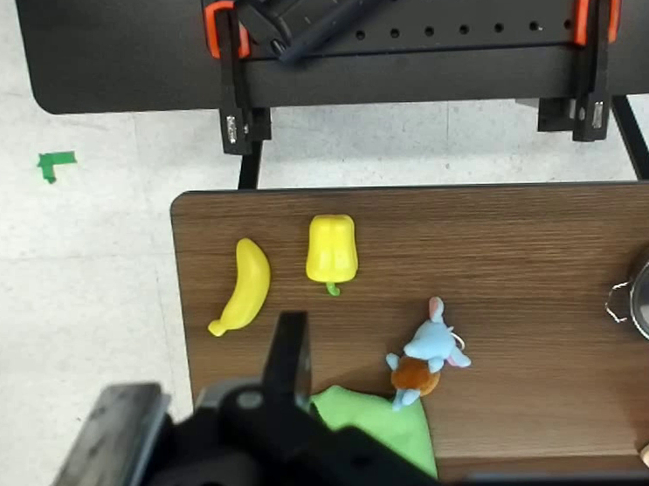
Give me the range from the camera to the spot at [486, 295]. The camera is 59.0 cm from the spot at [486, 295].
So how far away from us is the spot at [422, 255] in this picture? 57.9 cm, roughly.
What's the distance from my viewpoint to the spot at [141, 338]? I'd say 142.4 cm.
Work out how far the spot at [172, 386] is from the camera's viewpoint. Roughly 145.7 cm.
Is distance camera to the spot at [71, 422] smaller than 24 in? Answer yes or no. No
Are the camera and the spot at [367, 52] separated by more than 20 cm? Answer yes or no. Yes
